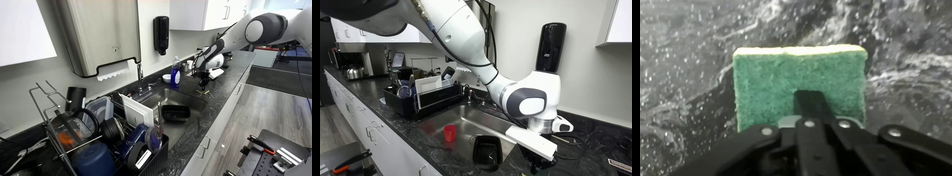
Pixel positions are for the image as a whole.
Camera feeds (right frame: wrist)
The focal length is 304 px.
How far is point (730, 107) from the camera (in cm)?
18.8
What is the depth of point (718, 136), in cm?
19.6
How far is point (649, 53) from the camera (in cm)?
18.0
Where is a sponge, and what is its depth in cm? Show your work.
Position in the image: (766, 86)
Opposite edges: (733, 90), (865, 84)
Span in pixels = √((865 − 733)² + (90 − 84)²) = 132 px
Actual span ≈ 7.0 cm
Distance = focal length × actual span ÷ span in pixels = 304 × 7.0 ÷ 132 = 16.1 cm
